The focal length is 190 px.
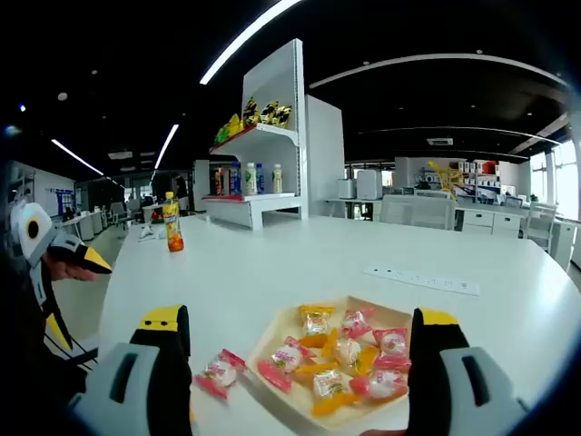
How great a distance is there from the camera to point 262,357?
6.69 inches

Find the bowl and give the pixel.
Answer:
(272,337)

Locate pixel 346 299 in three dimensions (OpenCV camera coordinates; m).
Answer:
(0.075, 0.127, 0.278)

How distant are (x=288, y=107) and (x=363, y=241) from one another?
0.909 meters

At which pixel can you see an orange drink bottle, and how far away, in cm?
(172, 222), 58.0 cm

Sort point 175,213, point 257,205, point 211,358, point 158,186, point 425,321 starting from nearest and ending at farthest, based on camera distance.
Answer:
point 425,321 < point 211,358 < point 175,213 < point 257,205 < point 158,186

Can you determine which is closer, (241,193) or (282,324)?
(282,324)

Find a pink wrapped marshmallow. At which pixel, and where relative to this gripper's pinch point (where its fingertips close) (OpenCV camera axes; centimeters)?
(220, 371), offset (-9.6, 10.8, 1.6)

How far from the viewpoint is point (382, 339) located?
0.186 m

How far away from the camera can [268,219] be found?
1.229 meters

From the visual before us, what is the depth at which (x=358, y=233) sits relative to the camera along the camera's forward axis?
0.798 metres

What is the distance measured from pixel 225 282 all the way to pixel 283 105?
3.706ft

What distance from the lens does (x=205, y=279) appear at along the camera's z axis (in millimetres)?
409

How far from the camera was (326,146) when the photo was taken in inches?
119.62

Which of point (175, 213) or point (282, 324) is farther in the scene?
point (175, 213)

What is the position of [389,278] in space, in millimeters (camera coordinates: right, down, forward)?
(206, 135, 384)

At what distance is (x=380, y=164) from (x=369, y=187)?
4.366 meters

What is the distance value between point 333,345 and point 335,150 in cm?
341.3

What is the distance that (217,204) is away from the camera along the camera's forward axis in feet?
3.856

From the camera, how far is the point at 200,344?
0.203 meters
